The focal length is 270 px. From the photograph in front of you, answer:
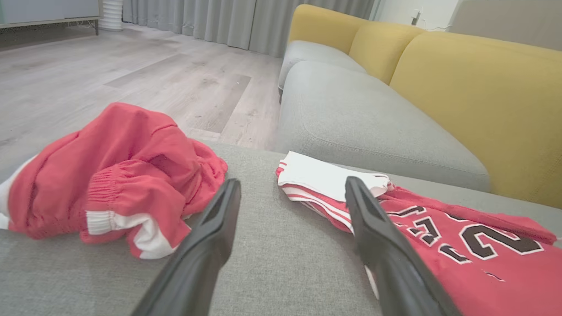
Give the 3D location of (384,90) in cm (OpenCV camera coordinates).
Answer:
(47.7, -31.5, 123.0)

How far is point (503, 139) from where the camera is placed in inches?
28.99

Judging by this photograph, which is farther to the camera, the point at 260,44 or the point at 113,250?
the point at 260,44

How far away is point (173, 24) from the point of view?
351.5 centimetres

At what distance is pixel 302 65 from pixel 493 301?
1.381 metres

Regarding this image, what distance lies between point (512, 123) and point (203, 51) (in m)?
2.822

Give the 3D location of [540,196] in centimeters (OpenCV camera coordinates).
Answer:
(65.9, 9.9, 63.6)

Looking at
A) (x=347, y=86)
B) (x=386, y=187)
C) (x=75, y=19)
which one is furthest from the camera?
(x=75, y=19)

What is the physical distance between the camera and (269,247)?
257mm

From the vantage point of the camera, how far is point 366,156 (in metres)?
0.650

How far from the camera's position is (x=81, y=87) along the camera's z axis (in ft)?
4.691

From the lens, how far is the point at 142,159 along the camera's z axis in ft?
0.725

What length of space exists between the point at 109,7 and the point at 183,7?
946 millimetres

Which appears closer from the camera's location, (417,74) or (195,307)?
(195,307)

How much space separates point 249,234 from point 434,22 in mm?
2173

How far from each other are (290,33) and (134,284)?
9.726 ft

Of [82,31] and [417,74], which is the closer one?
[417,74]

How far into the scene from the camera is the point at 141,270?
0.215 meters

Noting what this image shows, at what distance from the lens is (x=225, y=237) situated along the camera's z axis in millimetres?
81

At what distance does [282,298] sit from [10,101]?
154.8cm

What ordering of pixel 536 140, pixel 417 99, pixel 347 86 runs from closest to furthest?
pixel 536 140 < pixel 347 86 < pixel 417 99

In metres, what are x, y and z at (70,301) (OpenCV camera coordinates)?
(-0.148, 0.101, 0.186)

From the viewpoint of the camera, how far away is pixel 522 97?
0.708 metres
